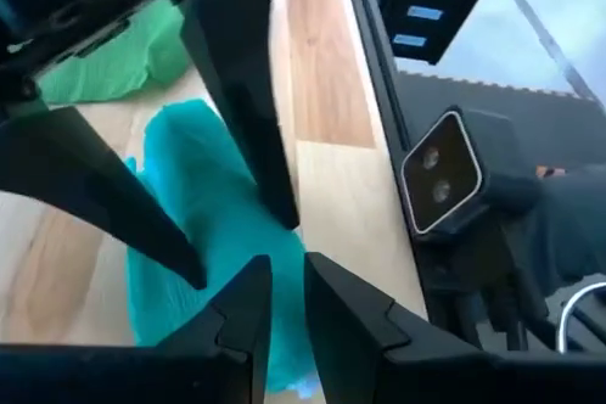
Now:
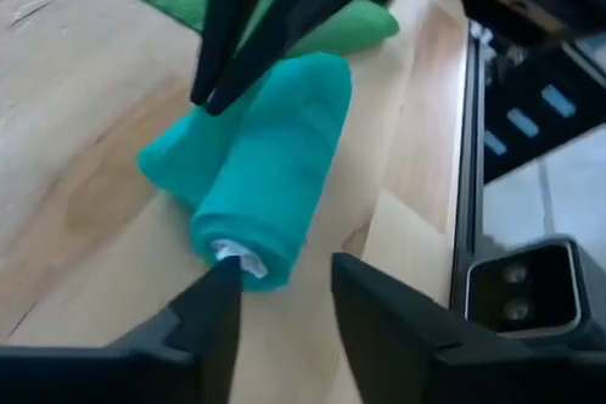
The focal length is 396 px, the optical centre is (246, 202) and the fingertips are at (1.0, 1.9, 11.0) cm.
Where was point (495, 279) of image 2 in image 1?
[421, 168]
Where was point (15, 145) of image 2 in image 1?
out of view
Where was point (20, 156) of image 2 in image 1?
out of view
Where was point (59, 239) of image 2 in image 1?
[32, 342]
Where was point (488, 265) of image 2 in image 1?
[412, 159]
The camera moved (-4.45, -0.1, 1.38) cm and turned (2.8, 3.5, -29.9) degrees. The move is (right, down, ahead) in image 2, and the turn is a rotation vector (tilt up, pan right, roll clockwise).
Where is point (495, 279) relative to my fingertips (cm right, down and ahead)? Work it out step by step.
Match in image 1: (421, 168)
Lens distortion: small
Without the rotation = (421, 168) rotated by (-2.8, -3.5, 29.9) degrees = (383, 271)
Parallax in x = 383 - 495 = -112 px
Pixels from centre = 383 - 246 = 137 px
Depth = (focal length * move right - pixels from centre * move ahead) / parallax = (396 * (-4.45) - 137 * 1.38) / (-112) = (-1762.2 - 189.06) / (-112) = -1951.26 / (-112) = 17.4 cm
Right of the camera: about 11.1 cm
Down from the camera: about 3.4 cm
Offset = (right, down, depth) - fingertips = (11.1, 3.4, 17.4) - (1.0, 1.9, 11.0) = (10.1, 1.5, 6.4) cm
Between the fingers? no
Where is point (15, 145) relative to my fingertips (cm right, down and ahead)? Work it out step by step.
Match in image 1: out of view, so can't triangulate
Depth by eye: about 12.6 cm
Right of the camera = (x - centre x) * depth / focal length = (15 - 246) * 12.6 / 396 = -7.3 cm
Down from the camera = (y - centre y) * depth / focal length = (145 - 202) * 12.6 / 396 = -1.8 cm
Offset = (right, down, depth) - fingertips = (-7.3, -1.8, 12.6) - (1.0, 1.9, 11.0) = (-8.3, -3.7, 1.6) cm
Between the fingers? no
